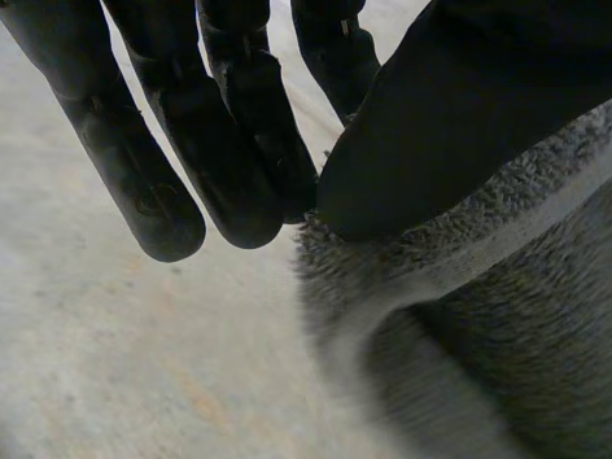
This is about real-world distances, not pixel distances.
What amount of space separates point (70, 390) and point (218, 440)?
18.4cm

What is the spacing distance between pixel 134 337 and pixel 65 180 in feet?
0.76

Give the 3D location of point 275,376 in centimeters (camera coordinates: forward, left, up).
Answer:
(55.6, 3.4, -16.3)

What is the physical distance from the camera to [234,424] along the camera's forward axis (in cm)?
54.4

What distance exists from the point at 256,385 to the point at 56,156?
1.326ft

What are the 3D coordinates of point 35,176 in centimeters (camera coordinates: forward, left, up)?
(66.8, 35.5, 6.9)

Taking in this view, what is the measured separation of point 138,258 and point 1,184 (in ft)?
0.73

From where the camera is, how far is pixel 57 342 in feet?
1.95

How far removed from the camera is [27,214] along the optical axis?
65.1cm

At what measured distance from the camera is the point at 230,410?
54.9cm

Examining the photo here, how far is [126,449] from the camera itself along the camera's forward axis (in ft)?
1.80

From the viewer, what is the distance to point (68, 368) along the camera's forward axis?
583 mm

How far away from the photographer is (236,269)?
602mm

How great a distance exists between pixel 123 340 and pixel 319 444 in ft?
0.83

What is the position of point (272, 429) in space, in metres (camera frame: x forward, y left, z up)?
(0.538, 0.036, -0.216)

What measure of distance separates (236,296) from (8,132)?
40.0cm

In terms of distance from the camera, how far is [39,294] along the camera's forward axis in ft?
2.02

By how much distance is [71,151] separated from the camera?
677 mm
